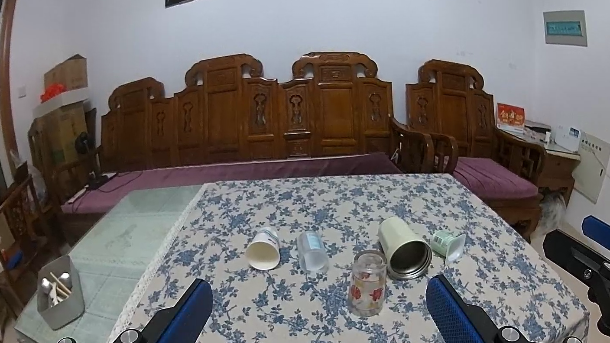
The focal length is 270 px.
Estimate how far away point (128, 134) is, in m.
1.48
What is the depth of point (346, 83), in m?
1.49
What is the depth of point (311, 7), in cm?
131.7
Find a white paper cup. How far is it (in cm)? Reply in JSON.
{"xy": [264, 250], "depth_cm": 52.3}
